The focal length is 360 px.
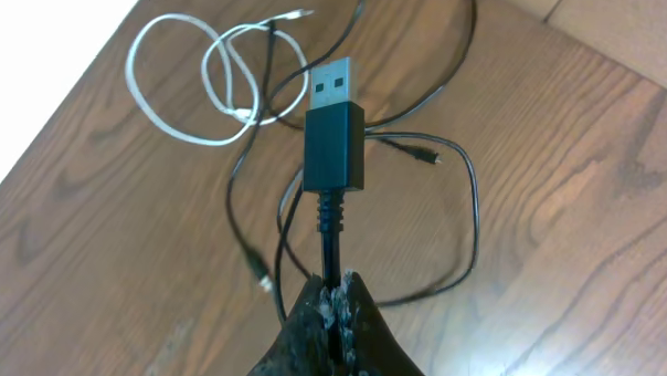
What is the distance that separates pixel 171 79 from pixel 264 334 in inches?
12.30

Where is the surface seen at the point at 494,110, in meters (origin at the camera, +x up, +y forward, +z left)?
(0.078, 0.358, -0.160)

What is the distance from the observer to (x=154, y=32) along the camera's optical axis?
436 mm

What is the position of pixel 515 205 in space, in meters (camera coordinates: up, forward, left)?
(-0.016, 0.344, -0.173)

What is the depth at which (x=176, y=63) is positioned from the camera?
1.397 feet

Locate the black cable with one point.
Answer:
(475,212)

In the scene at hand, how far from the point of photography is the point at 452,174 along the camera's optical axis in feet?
1.172

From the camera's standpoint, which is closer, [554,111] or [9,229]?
[554,111]

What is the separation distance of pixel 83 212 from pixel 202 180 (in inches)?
6.27

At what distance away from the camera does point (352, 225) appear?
14.45 inches

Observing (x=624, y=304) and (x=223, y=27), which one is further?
(x=223, y=27)

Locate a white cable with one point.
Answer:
(198, 85)

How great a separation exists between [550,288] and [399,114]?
21.7cm

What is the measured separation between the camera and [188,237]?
39.6 cm

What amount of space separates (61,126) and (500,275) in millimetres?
537

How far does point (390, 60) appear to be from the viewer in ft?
1.253

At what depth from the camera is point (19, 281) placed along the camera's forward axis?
1.397 ft

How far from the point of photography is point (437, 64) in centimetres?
37.3

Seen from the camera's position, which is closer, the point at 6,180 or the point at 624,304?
the point at 624,304
